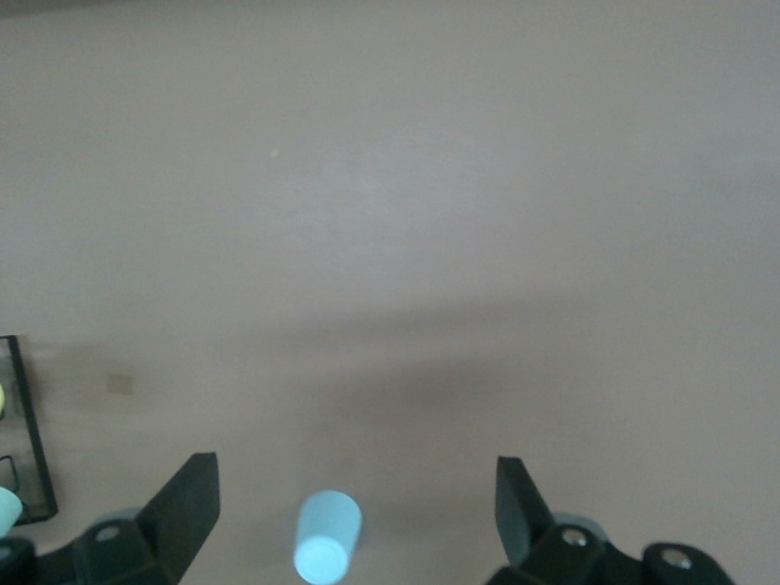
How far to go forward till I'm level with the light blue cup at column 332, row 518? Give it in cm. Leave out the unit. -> 34.1
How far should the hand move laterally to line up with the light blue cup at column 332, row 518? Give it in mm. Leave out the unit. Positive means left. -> 55
